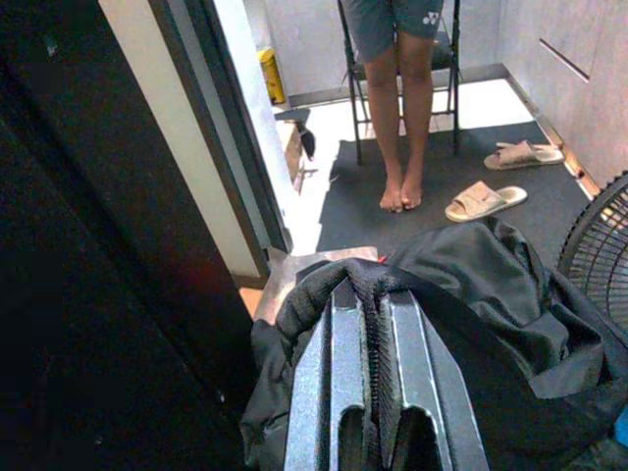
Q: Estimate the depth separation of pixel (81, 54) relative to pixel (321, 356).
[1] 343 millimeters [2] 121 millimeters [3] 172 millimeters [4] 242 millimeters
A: 3
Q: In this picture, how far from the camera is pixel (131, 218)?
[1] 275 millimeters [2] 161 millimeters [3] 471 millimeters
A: 1
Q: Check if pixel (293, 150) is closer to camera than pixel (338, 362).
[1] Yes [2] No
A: 2
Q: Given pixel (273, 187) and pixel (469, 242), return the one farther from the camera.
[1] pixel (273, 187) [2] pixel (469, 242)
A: 1
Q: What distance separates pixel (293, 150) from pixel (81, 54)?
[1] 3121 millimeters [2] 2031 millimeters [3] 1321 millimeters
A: 3
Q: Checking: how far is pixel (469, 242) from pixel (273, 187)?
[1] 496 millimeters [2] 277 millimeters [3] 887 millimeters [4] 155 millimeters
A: 3
